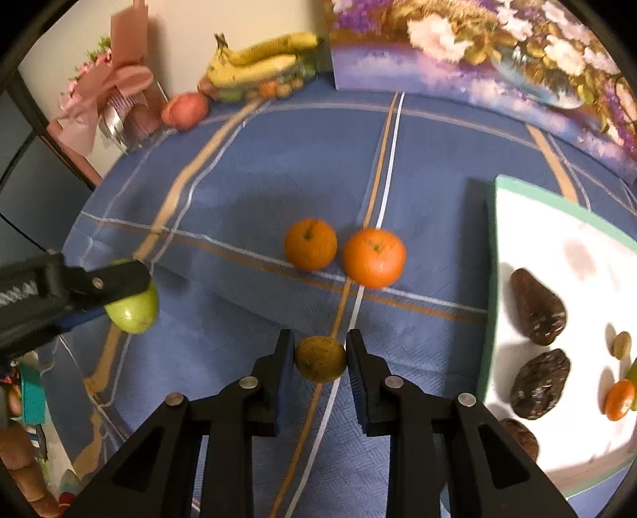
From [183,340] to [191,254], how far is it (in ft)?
0.258

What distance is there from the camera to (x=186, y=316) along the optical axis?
0.175 m

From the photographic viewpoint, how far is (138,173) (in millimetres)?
318

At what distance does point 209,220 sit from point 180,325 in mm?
102

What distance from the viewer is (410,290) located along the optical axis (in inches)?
5.92

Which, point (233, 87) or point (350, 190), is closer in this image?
point (350, 190)

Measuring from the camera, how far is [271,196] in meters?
0.208

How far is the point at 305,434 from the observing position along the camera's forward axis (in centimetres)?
12.5

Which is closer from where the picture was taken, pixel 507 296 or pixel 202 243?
pixel 507 296

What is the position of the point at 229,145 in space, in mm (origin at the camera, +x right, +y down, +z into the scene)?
(-111, -161, 263)

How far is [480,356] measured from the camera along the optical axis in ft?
0.401

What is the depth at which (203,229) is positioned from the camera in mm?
211

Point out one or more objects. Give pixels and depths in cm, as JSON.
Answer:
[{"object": "small round brownish-green fruit", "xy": [321, 359], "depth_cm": 10.9}]

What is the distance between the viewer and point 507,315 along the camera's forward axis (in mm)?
125

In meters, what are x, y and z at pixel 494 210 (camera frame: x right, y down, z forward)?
(0.124, -0.044, 0.134)

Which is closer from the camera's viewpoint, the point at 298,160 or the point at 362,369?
the point at 362,369

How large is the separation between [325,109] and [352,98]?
0.046m

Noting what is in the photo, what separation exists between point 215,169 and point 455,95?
1.084 ft
